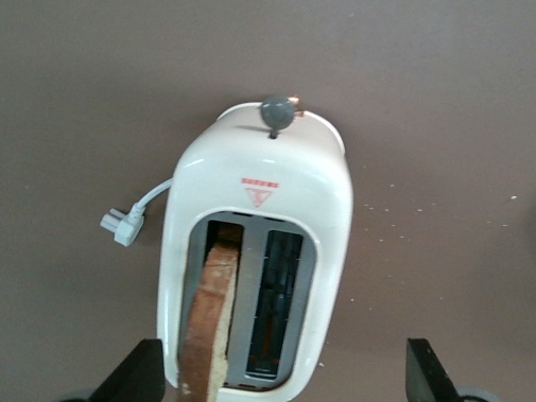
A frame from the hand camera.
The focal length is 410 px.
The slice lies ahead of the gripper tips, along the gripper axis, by 6.2 cm.
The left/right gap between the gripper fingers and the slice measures 5.1 cm left.
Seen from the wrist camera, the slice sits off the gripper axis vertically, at 4.1 cm down.
